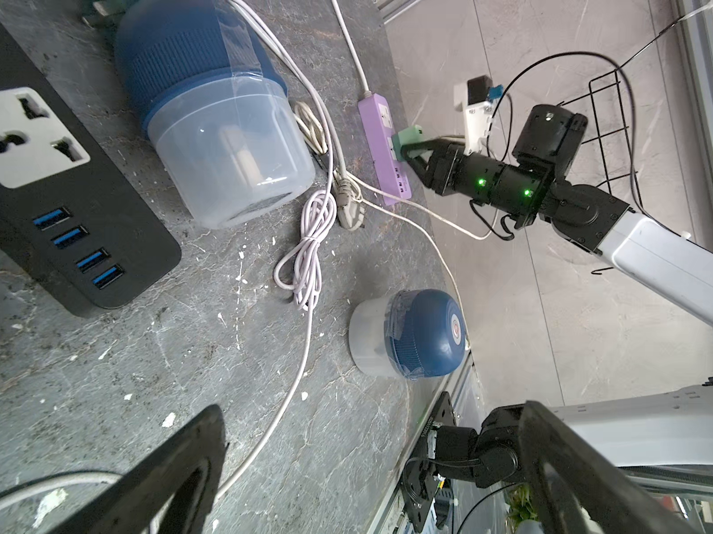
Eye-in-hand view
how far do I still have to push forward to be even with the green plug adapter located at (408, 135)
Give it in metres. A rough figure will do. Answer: Roughly 0.42 metres
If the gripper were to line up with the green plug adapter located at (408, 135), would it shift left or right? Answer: Right
